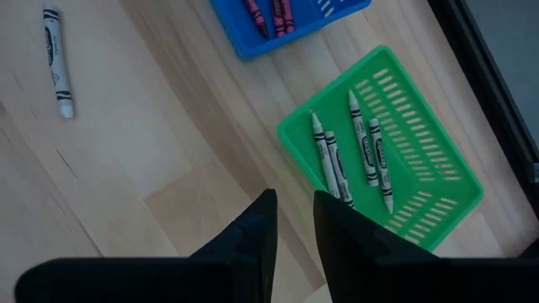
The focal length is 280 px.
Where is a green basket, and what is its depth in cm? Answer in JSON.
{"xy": [421, 168], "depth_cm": 25.8}
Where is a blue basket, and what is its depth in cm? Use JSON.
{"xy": [253, 38], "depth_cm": 24.0}
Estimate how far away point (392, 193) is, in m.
0.259
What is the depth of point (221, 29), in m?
0.237
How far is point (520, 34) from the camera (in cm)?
32.3
